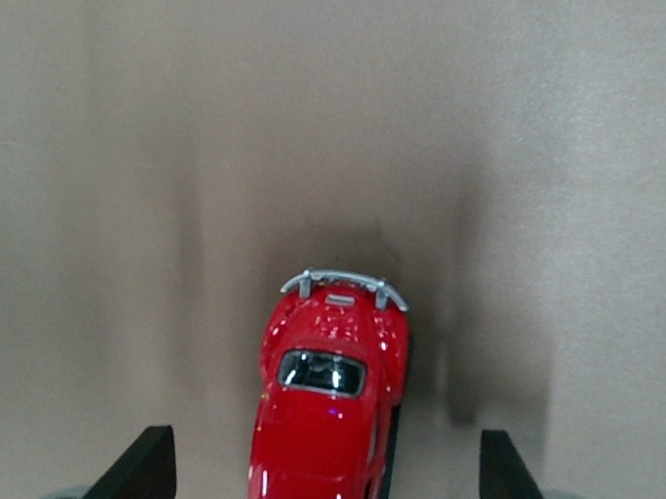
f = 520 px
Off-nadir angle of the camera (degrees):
15 degrees
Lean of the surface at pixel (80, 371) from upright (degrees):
90 degrees
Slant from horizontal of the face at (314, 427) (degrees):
19 degrees
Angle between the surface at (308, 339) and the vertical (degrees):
43 degrees
